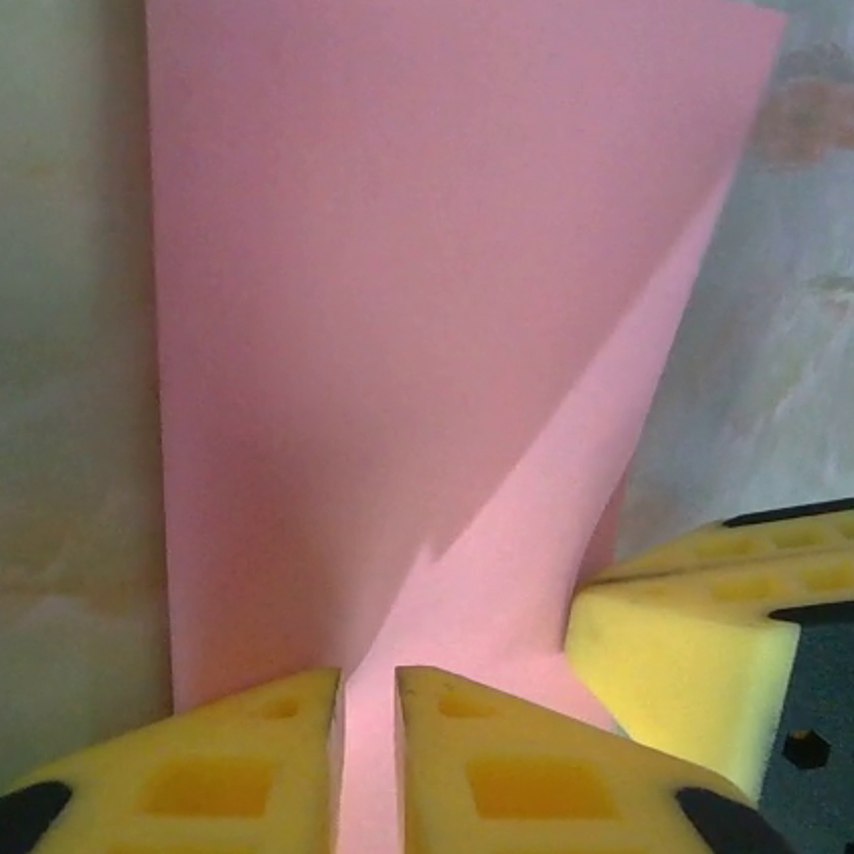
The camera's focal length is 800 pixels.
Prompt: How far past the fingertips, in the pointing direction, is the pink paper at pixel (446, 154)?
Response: About 2.7 centimeters.

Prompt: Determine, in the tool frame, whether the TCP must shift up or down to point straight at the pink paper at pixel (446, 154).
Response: Up.

